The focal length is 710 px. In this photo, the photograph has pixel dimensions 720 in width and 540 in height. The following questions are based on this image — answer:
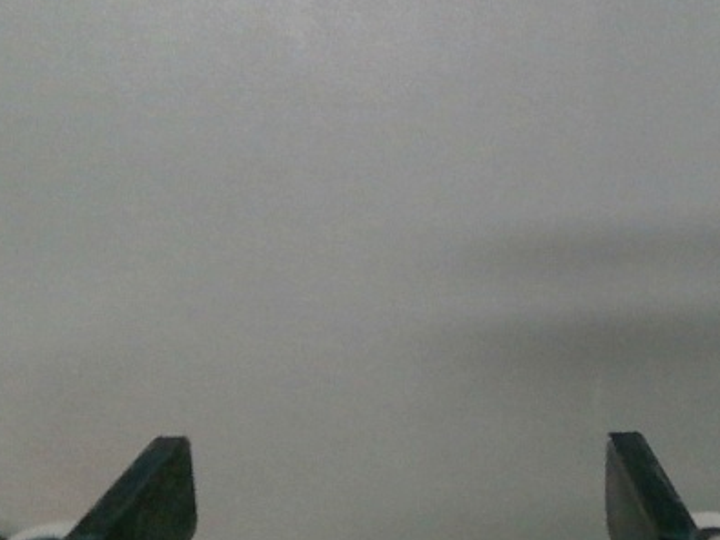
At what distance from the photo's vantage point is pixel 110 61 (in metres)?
0.538

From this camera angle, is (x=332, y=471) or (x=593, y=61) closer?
(x=593, y=61)

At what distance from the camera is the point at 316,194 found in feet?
1.779

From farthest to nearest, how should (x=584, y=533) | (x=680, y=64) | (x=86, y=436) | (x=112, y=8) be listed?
(x=86, y=436), (x=584, y=533), (x=112, y=8), (x=680, y=64)

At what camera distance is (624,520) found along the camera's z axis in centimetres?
13.6

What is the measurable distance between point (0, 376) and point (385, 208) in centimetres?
34.7

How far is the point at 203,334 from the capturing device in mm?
586

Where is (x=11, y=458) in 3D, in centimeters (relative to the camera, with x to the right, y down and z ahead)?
(-28.7, 15.5, 64.1)

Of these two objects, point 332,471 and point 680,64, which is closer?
point 680,64

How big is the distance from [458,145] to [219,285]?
0.217 m

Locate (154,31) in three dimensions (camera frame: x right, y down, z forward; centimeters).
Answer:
(-15.0, -17.6, 52.7)

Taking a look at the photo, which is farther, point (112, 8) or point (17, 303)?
point (17, 303)

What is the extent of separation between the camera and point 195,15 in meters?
0.519

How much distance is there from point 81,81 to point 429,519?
442mm

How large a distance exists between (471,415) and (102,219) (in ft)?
1.073

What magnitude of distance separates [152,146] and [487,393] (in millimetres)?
322

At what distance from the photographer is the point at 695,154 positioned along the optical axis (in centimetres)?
49.3

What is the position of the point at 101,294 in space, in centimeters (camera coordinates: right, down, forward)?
(-20.2, 1.8, 58.9)

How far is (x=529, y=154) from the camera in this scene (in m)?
0.511

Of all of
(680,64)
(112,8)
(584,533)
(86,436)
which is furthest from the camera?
(86,436)

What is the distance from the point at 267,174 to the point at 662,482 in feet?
1.480

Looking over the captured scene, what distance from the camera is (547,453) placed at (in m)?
0.572

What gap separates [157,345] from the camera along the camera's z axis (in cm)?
59.4
